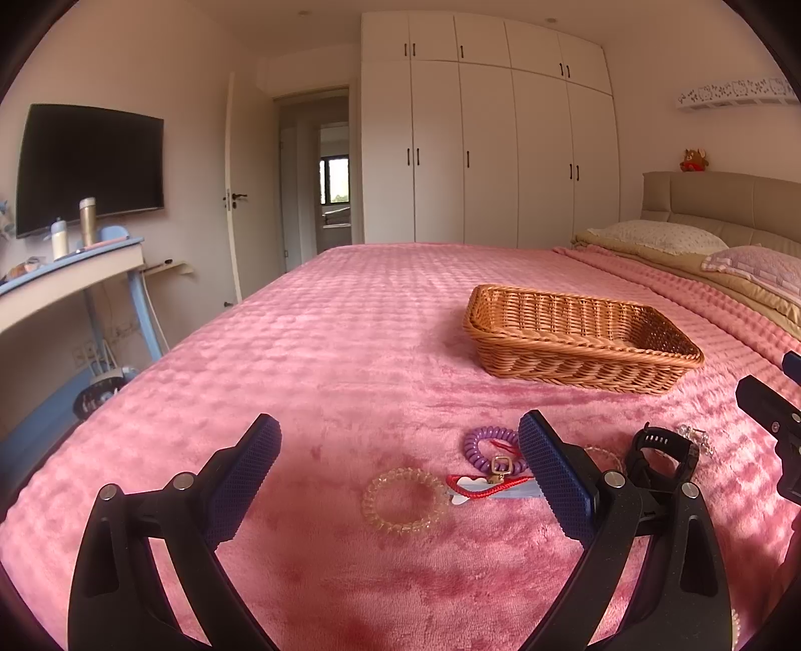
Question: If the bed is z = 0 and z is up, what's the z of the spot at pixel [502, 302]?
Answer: 3.8 centimeters

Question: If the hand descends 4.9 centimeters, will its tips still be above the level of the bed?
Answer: yes

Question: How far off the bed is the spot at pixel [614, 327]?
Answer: 2.3 centimeters

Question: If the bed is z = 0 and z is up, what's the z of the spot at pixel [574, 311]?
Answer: 3.7 centimeters

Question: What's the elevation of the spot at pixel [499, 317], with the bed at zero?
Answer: 1.7 centimeters

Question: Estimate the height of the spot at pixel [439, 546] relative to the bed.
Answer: 0.0 centimeters

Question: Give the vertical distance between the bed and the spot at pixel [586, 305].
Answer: 4.7 centimeters

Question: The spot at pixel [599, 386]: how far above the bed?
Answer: 0.0 centimeters

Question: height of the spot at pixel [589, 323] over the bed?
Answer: 2.3 centimeters

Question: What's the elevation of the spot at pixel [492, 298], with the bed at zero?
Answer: 4.2 centimeters

